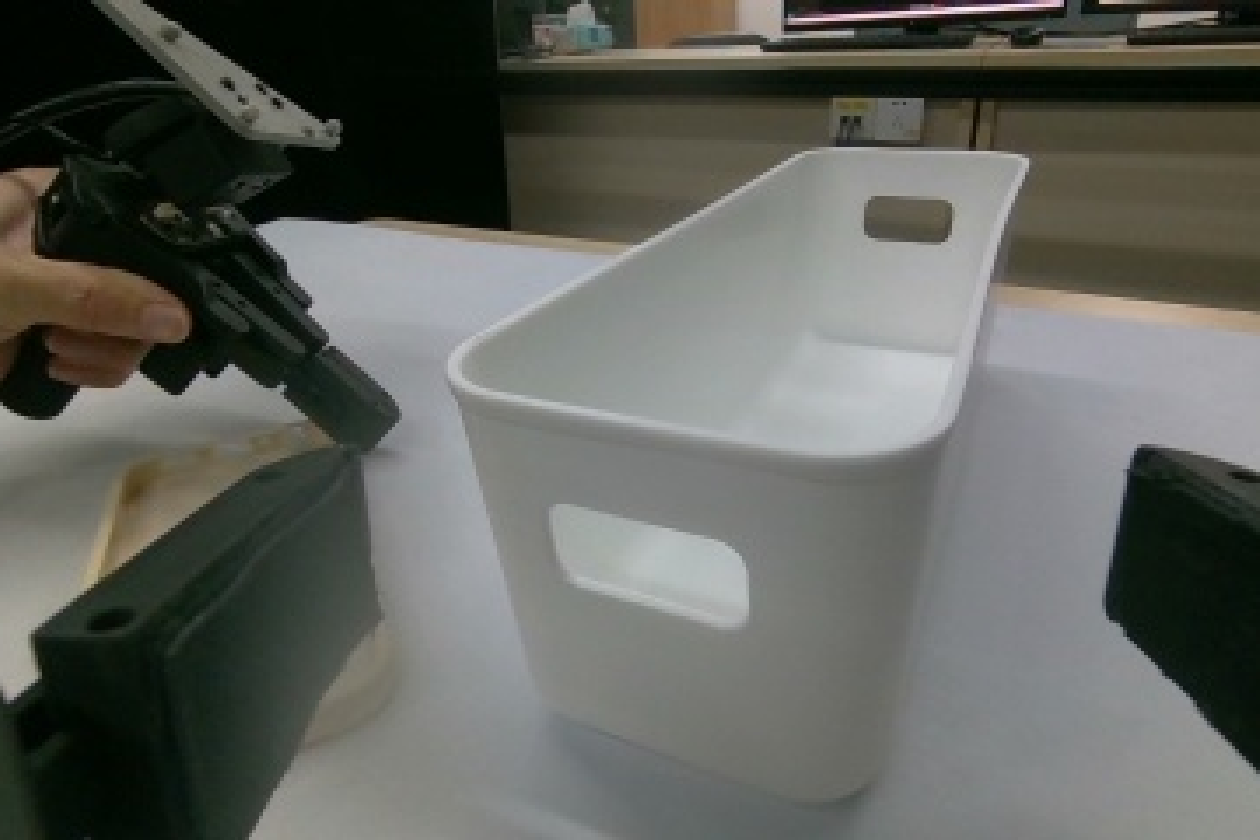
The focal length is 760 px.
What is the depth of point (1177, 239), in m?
1.313
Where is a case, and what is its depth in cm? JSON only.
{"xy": [173, 477], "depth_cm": 30.2}
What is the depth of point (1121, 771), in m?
0.177
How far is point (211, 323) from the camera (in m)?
0.267
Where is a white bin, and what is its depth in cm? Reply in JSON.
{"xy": [750, 460], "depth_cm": 12.0}
